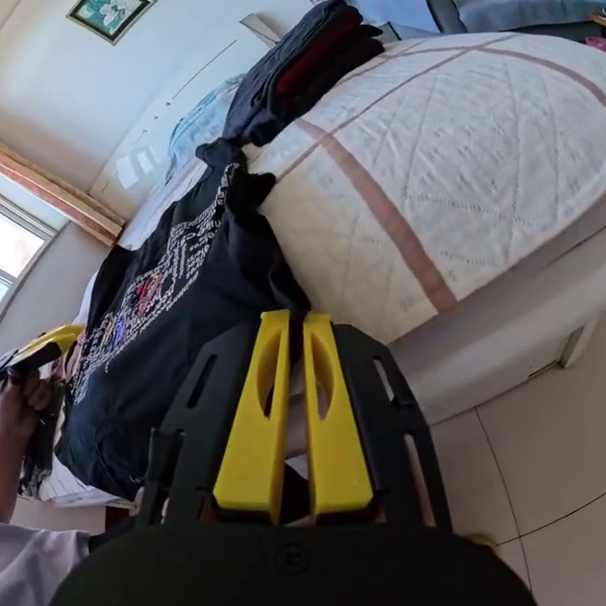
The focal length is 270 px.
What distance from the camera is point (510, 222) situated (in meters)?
0.13

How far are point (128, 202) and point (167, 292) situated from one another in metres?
2.62

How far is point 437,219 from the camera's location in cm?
14.5

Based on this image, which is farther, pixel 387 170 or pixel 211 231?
pixel 211 231

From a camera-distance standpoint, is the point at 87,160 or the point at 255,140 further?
the point at 87,160

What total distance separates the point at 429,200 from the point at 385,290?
5.9cm

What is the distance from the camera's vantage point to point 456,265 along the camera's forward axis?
0.468 ft

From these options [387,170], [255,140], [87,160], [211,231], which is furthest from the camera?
[87,160]

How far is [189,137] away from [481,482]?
2.30 meters

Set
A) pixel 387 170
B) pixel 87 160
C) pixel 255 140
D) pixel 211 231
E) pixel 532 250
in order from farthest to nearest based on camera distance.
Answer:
pixel 87 160 > pixel 255 140 > pixel 211 231 > pixel 387 170 > pixel 532 250

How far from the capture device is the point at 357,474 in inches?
2.31

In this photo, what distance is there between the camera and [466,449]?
537 millimetres

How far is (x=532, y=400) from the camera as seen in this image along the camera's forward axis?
1.630 ft

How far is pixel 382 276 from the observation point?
159 millimetres

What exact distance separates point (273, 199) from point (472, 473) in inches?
27.33

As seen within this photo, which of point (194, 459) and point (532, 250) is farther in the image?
point (532, 250)

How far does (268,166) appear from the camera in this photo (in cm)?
32.0

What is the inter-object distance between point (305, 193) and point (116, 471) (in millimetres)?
468

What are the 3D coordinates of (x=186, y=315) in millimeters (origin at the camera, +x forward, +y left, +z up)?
(254, 112, -9)

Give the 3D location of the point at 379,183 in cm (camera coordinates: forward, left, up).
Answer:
(16.6, -4.8, 7.7)

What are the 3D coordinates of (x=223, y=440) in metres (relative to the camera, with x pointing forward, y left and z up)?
(0.066, 0.022, -0.036)

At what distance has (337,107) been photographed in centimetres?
29.7

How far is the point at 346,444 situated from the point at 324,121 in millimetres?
333
